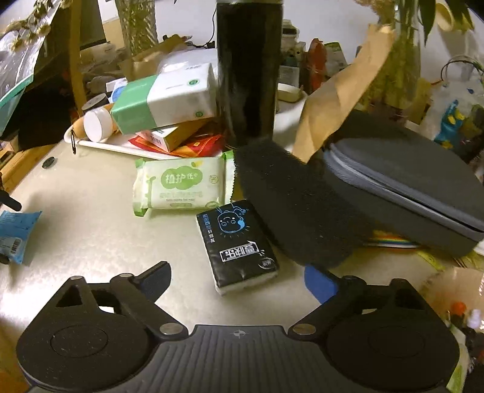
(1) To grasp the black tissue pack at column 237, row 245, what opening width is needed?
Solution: 4.9cm
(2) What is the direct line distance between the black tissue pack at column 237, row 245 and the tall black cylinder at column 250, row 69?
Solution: 16.2cm
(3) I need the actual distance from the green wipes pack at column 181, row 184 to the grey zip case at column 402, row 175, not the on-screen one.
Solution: 20.5cm
